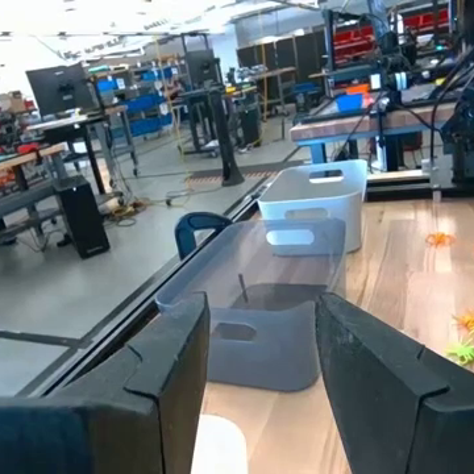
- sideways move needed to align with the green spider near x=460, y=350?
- Lining my fingers up with the green spider near x=460, y=350 takes a sideways move of 181 millimeters right.
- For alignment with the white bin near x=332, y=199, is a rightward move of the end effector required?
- yes
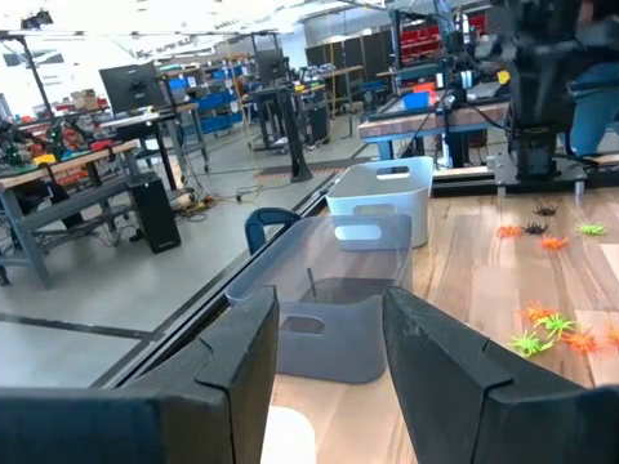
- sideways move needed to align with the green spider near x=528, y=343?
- Lining my fingers up with the green spider near x=528, y=343 takes a sideways move of 184 millimeters right.
